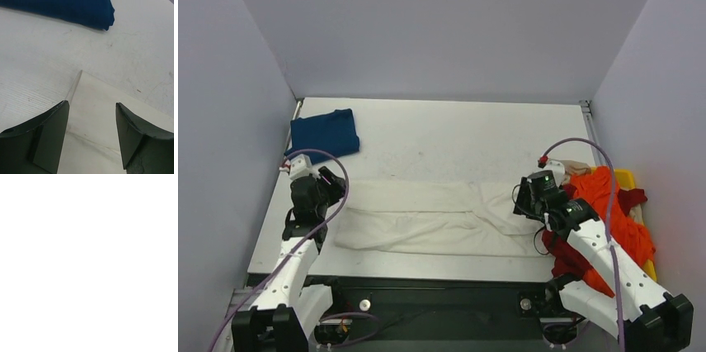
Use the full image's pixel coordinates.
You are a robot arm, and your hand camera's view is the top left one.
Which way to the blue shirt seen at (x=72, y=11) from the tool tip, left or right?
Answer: left
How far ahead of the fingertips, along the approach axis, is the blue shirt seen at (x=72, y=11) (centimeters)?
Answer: 20.0
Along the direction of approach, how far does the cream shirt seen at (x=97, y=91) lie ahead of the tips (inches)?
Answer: 3.8
